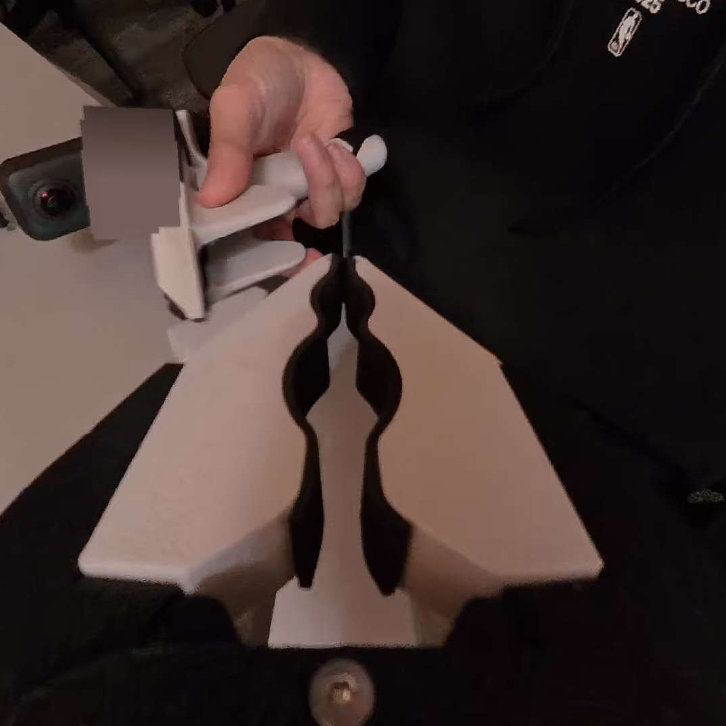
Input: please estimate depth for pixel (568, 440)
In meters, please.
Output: Pixel (568, 440) sits about 0.085 meters away.
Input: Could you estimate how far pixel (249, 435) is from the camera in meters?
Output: 0.083 meters or so.
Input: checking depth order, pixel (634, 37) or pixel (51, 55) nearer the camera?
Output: Pixel (634, 37).
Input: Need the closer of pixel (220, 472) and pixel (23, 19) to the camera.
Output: That's pixel (220, 472).
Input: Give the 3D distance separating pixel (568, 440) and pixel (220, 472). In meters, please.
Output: I get 0.052 meters.
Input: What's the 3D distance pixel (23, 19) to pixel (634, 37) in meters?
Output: roughly 1.587 meters
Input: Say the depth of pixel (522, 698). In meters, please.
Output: Depth: 0.053 meters.
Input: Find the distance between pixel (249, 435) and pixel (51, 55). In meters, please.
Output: Straight line: 1.746 meters.
